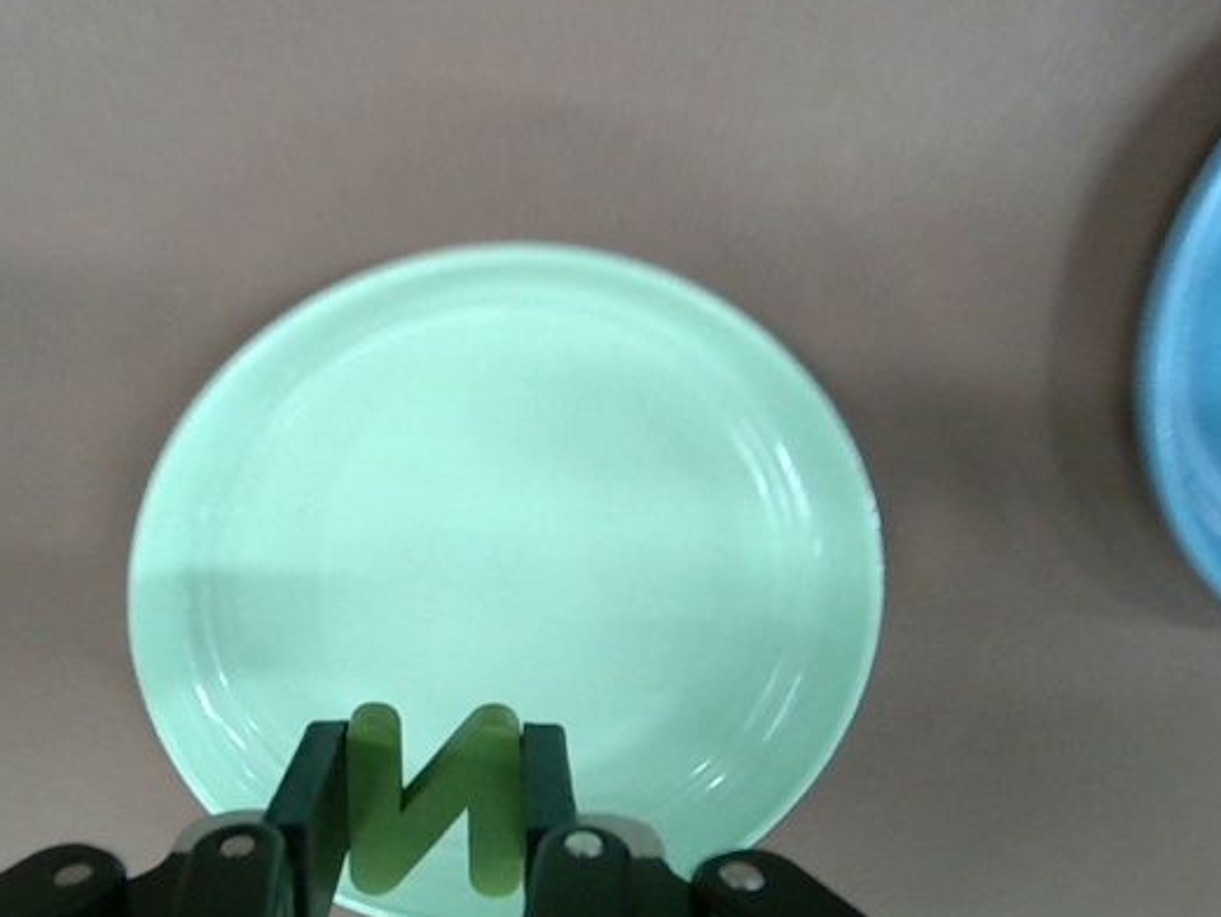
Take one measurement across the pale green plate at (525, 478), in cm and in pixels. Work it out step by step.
Actual size: about 19.0 cm
Edges: (146, 496), (879, 592)
Size in pixels = sqrt((879 - 146)^2 + (592 - 496)^2) = 739 px
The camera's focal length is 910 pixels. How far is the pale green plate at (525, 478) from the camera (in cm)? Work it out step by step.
Depth = focal length * actual size / size in pixels = 910 * 19.0 / 739 = 23.4 cm
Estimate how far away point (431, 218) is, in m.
0.233
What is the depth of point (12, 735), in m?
0.270
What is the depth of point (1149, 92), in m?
0.232
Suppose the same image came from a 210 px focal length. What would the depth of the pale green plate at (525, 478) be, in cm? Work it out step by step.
Depth = focal length * actual size / size in pixels = 210 * 19.0 / 739 = 5.4 cm
